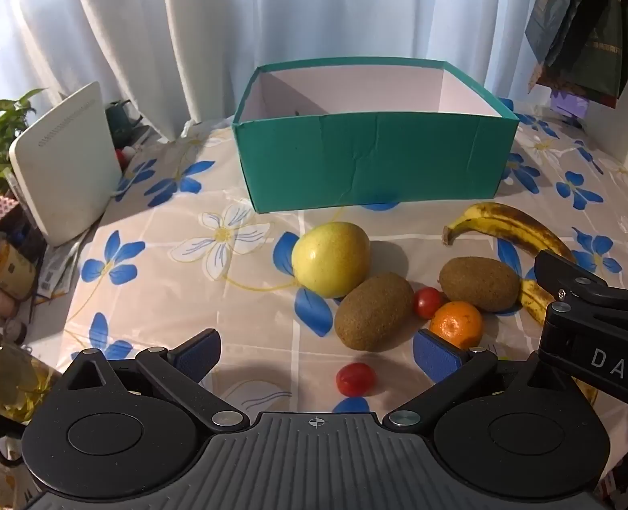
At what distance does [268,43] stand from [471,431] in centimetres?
57.2

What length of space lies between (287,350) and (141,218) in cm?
26.5

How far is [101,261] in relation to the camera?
0.303 meters

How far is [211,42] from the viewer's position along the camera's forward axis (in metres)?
0.409

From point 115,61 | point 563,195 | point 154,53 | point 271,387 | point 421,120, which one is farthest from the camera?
point 154,53

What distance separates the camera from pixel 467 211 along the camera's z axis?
0.279m

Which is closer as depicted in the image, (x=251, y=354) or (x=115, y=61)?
(x=251, y=354)

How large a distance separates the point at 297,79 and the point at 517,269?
38.0 cm

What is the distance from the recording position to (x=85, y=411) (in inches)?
1.87

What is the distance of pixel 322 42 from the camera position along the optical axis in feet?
1.494

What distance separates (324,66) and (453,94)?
0.634 ft

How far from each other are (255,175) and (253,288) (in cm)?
11.0

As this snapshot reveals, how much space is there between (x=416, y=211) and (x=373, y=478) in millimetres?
294

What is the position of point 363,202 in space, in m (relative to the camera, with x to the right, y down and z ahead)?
(0.053, -0.056, 0.314)

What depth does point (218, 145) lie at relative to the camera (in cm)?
43.0

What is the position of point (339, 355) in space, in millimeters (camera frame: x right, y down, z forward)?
(20, 76, 220)

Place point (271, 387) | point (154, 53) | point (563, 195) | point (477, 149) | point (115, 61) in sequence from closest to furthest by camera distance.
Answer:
point (271, 387) → point (477, 149) → point (563, 195) → point (115, 61) → point (154, 53)

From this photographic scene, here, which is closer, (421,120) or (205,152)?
(421,120)

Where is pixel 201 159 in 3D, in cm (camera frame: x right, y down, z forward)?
(-16.8, -14.3, 41.1)

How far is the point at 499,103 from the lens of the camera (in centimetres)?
25.8

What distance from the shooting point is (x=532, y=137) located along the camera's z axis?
1.355ft

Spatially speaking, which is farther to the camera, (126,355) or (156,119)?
(156,119)

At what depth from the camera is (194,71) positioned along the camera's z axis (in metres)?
0.423
